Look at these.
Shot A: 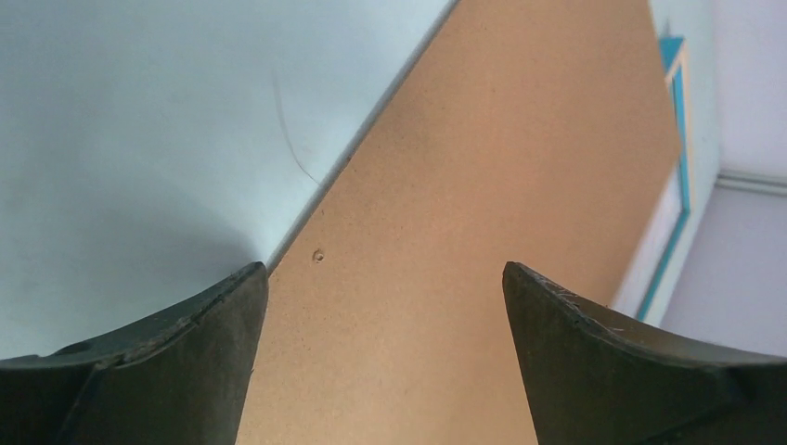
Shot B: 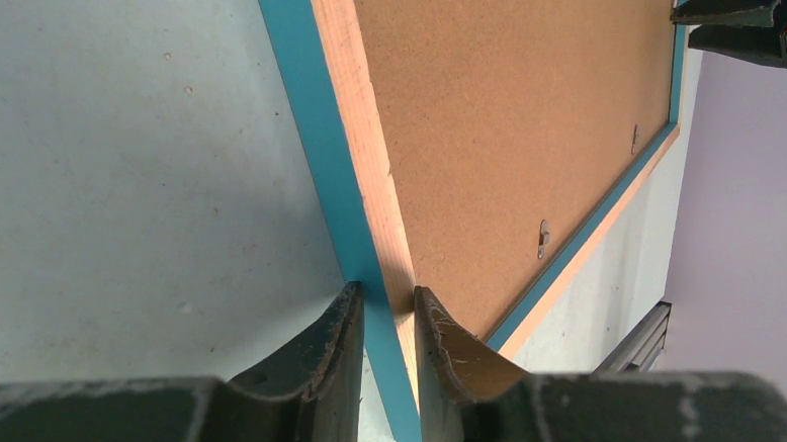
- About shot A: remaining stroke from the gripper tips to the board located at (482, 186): 8 centimetres
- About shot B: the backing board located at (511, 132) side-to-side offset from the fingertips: 6 centimetres to the right
